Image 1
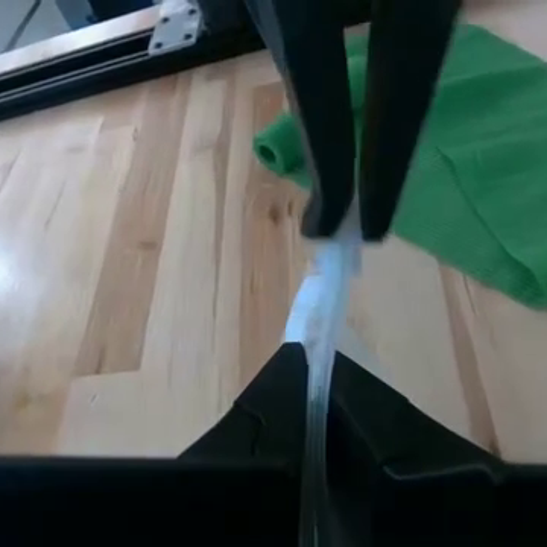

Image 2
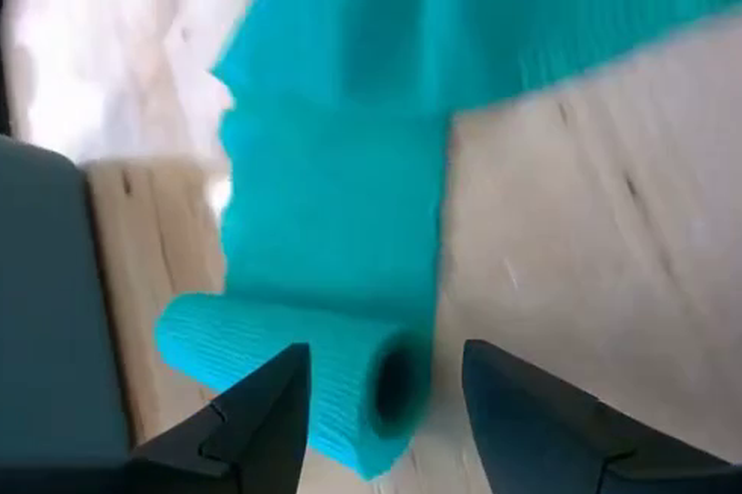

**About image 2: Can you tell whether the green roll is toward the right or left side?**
left

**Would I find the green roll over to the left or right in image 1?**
right

